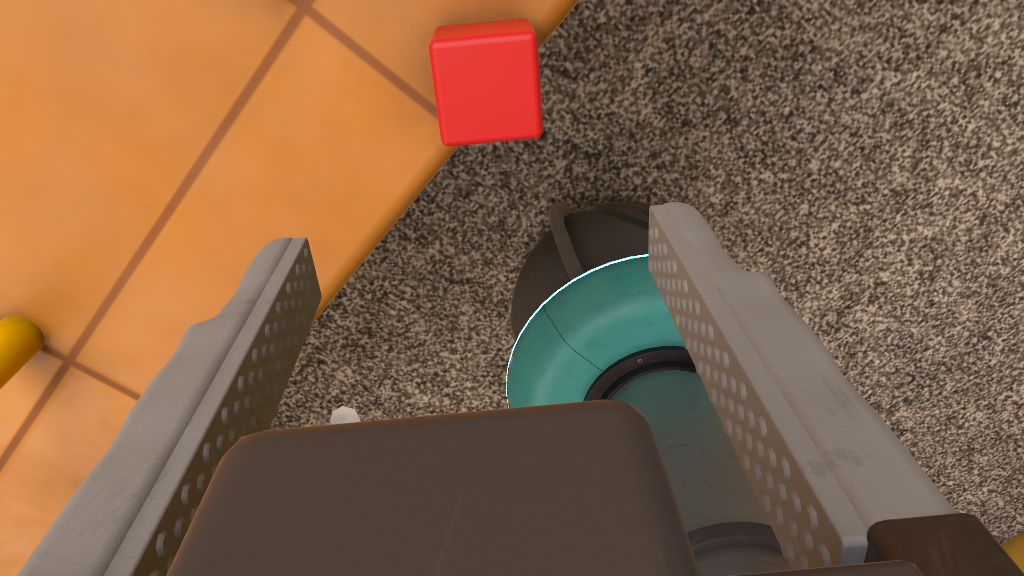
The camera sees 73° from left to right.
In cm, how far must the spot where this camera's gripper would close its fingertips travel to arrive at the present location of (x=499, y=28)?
13.0

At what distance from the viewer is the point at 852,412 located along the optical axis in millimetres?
94

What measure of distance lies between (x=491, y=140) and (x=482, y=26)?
0.148ft

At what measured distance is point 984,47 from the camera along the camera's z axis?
103.9cm

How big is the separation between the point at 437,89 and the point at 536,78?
37mm

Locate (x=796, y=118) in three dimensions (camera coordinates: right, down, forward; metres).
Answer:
(0.443, -0.264, 1.079)

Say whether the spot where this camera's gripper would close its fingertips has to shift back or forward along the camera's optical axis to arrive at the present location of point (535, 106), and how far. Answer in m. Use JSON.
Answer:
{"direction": "forward", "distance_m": 0.094}

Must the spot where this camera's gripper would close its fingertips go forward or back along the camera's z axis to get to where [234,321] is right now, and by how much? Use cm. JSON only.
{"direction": "back", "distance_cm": 3.9}

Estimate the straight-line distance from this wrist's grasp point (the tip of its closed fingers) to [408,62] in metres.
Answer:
0.15

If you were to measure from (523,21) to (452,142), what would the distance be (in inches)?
2.22

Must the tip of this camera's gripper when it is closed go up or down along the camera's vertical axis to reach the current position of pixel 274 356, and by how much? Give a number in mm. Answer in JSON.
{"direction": "down", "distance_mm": 22}

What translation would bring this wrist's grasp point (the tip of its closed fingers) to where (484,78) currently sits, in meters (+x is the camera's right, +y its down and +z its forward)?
(-0.003, -0.069, 0.088)

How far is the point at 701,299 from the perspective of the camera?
0.13 m

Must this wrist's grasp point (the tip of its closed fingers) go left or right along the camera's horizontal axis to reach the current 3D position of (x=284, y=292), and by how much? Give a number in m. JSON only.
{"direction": "left", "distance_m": 0.040}

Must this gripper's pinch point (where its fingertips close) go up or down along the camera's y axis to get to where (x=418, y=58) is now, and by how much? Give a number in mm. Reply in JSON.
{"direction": "up", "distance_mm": 88}

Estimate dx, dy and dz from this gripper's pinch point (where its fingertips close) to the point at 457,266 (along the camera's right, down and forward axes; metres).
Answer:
(-0.085, -0.028, 1.008)

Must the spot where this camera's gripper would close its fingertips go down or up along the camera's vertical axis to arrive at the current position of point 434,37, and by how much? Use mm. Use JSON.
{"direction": "up", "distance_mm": 85}

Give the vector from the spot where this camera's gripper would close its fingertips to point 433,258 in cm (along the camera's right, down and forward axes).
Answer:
(-12.5, -4.1, 99.9)

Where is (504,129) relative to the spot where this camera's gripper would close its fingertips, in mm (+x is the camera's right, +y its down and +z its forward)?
(4, -52, 98)

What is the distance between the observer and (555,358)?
0.80 meters
